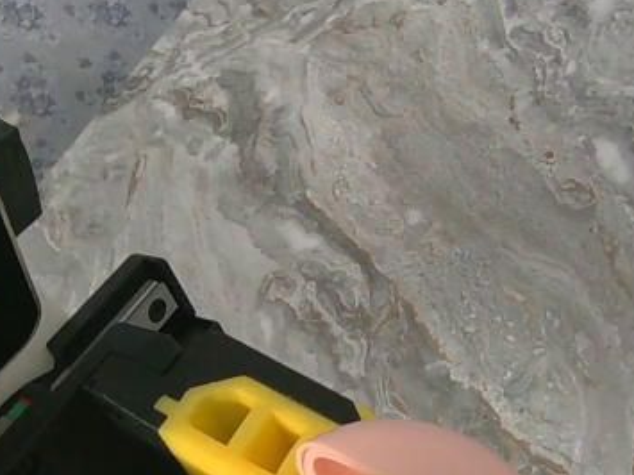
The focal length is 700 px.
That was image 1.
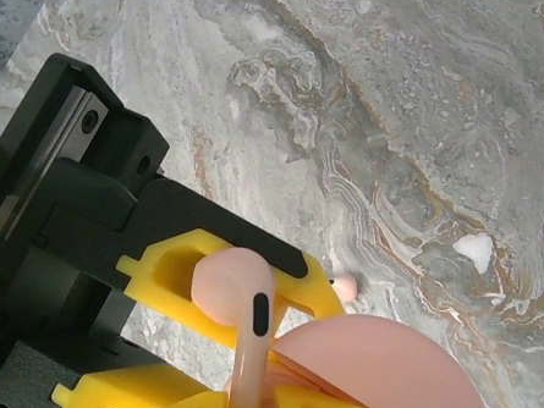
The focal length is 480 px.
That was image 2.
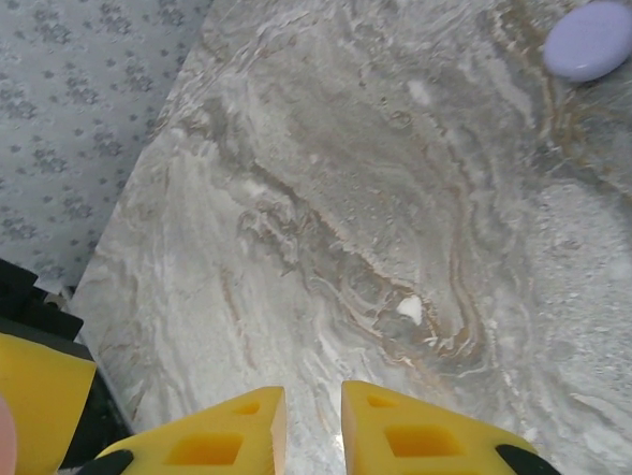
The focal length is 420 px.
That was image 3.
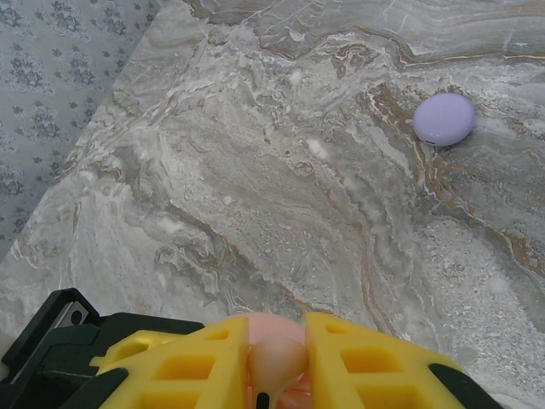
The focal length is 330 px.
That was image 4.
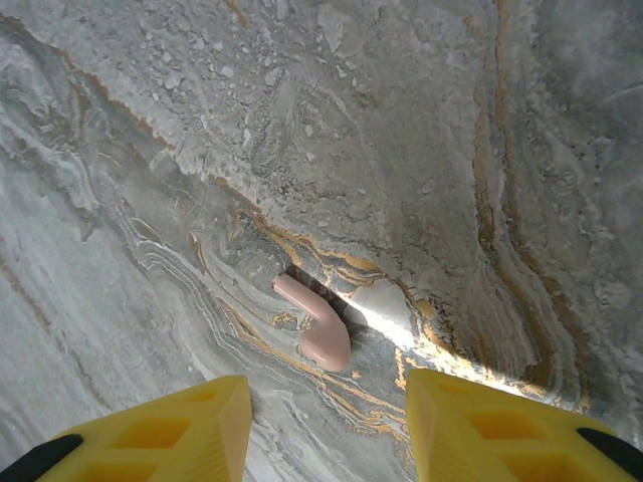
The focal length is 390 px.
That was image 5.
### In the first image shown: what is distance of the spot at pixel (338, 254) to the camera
About 44.4 cm

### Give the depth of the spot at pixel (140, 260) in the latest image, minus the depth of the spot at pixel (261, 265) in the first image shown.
-31.7 cm

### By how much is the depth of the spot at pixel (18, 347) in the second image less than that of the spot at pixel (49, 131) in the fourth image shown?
49.0 cm

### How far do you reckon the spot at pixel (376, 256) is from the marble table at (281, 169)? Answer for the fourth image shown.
About 13.8 cm

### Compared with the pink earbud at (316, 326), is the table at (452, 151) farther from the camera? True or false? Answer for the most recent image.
False

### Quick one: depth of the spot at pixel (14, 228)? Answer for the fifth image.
About 19.4 cm

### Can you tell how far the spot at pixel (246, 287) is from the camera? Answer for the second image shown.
About 8.8 cm

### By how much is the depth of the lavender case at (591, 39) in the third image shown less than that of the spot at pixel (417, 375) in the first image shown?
12.3 cm

